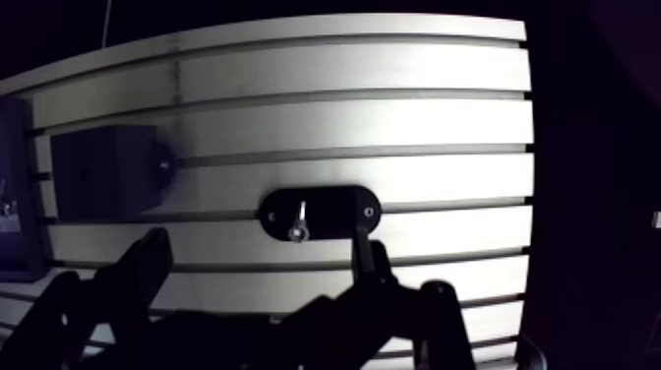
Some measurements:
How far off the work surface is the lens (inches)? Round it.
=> roughly 13 in
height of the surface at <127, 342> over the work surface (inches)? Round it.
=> roughly 10 in
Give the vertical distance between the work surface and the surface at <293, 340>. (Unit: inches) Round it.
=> roughly 9 in
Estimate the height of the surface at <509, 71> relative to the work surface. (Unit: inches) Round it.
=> roughly 0 in
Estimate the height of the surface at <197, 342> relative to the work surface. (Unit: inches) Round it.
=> roughly 10 in
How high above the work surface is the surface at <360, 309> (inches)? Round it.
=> roughly 9 in
